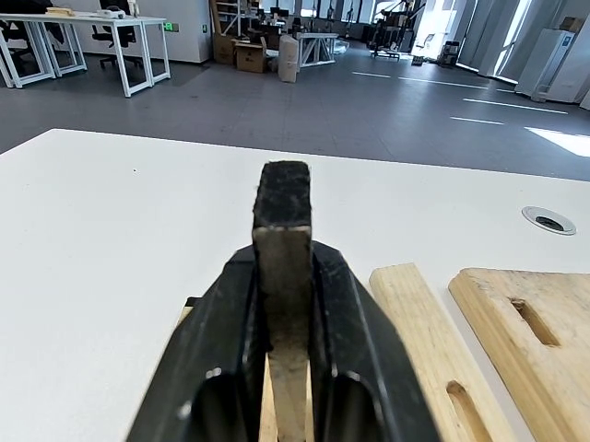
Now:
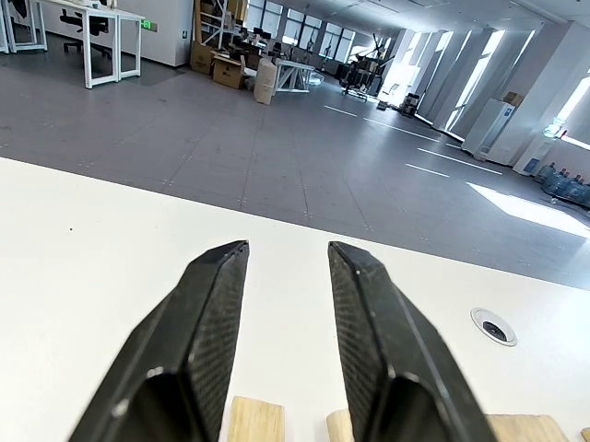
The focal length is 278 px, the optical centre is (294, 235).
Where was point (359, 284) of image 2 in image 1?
on the gripper
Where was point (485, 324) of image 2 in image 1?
[538, 219]
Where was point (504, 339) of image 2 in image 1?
[561, 229]
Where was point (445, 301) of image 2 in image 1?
[491, 202]
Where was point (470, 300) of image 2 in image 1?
[521, 200]
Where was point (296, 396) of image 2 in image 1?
hidden
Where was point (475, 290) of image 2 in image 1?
[527, 193]
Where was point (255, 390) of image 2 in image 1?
hidden
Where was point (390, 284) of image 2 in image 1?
on the gripper
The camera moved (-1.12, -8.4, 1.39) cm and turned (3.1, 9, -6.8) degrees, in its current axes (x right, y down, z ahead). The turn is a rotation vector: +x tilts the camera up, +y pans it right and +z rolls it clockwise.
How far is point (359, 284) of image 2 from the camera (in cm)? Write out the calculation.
Same point in image 1: it moves with the camera, so can't triangulate
Estimated depth ≈ 6.8 cm
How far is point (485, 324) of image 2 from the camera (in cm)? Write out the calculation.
Same point in image 1: (538, 219)
Lens distortion: small
With the camera's turn undone = (538, 219) rotated by (-3.1, -9, 6.8) degrees = (469, 258)
Parallax in y = 258 - 324 = -66 px
Pixels from centre = 258 - 235 = 23 px
Depth = (focal length · move down - pixels from centre · move ahead) / parallax = (278 · (-8.4) - 23 · 1.39) / (-66) = (-2335.2 - 31.97) / (-66) = -2367.17 / (-66) = 35.9 cm
